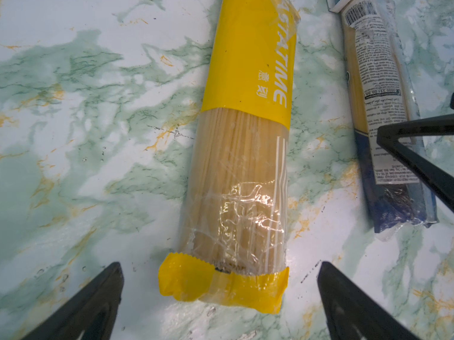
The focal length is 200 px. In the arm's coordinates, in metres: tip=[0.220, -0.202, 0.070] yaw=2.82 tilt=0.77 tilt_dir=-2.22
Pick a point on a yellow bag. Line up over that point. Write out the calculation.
Yellow bag: pixel (246, 147)
Going straight down, the gripper lands at: (204, 260)
Gap right in the picture ~ 0.028 m
Gap up in the picture ~ 0.067 m
Picture right, in the arm's axes = (cos(yaw), sin(yaw)) = (cos(2.82), sin(2.82)) = (-0.949, 0.316)
Picture up, in the arm's axes = (-sin(yaw), cos(yaw)) = (-0.316, -0.949)
Move = gap right * picture right + gap up * picture up = 0.028 * (-0.949, 0.316) + 0.067 * (-0.316, -0.949) = (-0.048, -0.055) m
Goal = tip + move = (0.220, -0.202) + (-0.048, -0.055) = (0.172, -0.257) m
Length of the move = sqrt((-0.048)**2 + (-0.055)**2) = 0.073 m
Lined up before the move (within 0.02 m)? 0.073 >= 0.02, so no
